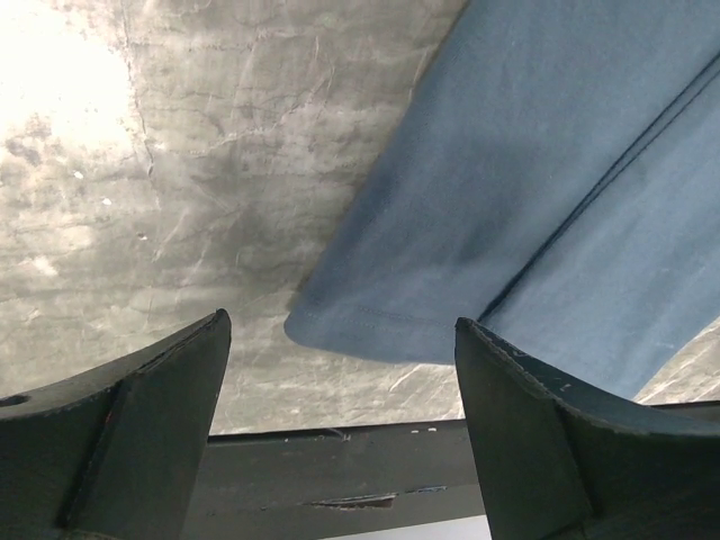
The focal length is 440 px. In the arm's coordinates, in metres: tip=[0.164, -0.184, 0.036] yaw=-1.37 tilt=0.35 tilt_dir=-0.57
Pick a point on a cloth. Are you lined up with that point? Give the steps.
Cloth: pixel (538, 201)
Where the gripper would land: (326, 278)
Gap right in the image ≈ 0.085 m
Gap up in the image ≈ 0.022 m
Image right, in the arm's axes = (cos(yaw), sin(yaw)) = (cos(-1.37), sin(-1.37)) = (0.199, -0.980)
Image up, in the arm's axes = (-sin(yaw), cos(yaw)) = (0.980, 0.199)
Move = gap right × image right + gap up × image up = 0.085 × (0.199, -0.980) + 0.022 × (0.980, 0.199) = (0.038, -0.079) m
Goal = tip + move = (0.164, -0.184) + (0.038, -0.079) = (0.202, -0.263) m
Distance to move = √(0.038² + (-0.079)²) = 0.088 m
Lined up (within 0.02 m)? 0.088 ≥ 0.02, so no
